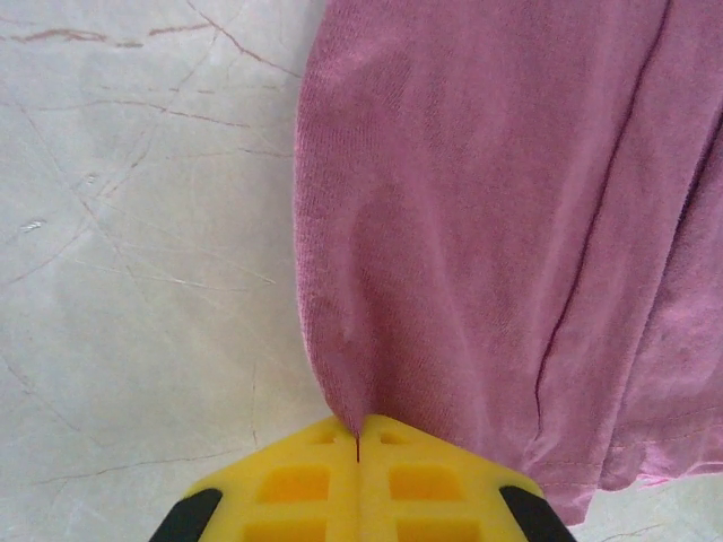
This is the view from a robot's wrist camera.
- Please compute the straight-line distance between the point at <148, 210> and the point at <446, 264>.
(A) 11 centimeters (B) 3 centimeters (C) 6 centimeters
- C
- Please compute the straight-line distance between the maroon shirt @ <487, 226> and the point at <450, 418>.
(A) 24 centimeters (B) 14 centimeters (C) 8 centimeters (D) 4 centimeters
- D
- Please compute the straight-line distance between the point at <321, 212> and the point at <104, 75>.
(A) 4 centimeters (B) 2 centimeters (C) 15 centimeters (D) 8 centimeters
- A
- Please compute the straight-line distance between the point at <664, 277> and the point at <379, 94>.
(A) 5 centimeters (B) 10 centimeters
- B
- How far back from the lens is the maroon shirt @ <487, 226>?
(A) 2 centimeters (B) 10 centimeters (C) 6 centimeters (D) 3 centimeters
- B
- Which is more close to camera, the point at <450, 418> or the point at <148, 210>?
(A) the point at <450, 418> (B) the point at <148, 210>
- B
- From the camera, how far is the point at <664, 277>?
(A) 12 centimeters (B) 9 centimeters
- A
